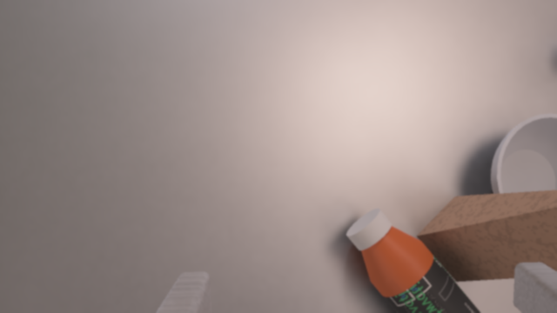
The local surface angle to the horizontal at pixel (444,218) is 90°.
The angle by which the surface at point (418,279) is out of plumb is 84°.
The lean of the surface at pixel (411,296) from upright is 56°.
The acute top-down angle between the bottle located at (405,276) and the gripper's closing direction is 51°.
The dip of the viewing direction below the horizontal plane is 78°.
